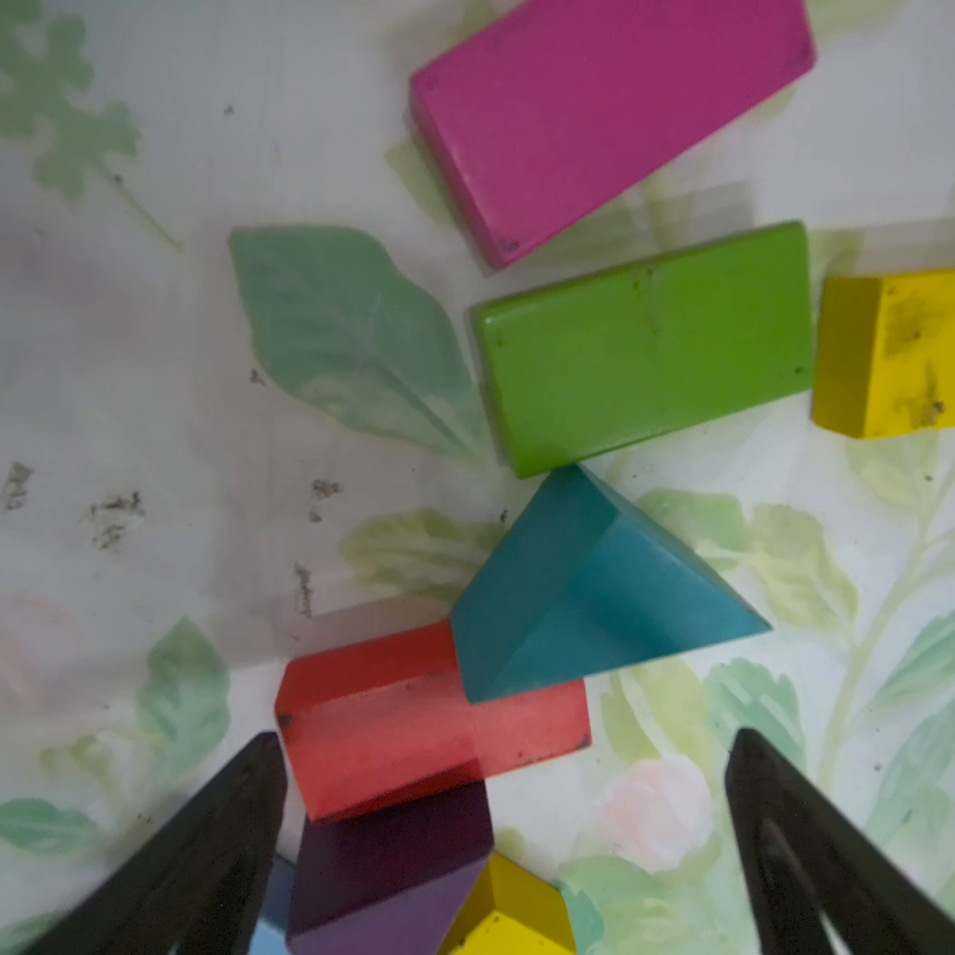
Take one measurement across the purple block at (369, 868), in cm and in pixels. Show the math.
True size: about 3.7 cm
Edge pixels: (294, 868), (485, 868)
Size in the image = 485 - 294 = 191 px
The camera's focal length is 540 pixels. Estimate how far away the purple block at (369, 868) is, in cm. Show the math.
Distance from the camera = focal length * true size / size in the image = 540 * 3.7 / 191 = 10.5 cm
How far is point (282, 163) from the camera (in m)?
0.090
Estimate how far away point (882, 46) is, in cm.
10.2
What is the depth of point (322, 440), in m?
0.103
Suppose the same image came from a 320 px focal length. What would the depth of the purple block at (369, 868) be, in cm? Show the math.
Distance from the camera = focal length * true size / size in the image = 320 * 3.7 / 191 = 6.2 cm
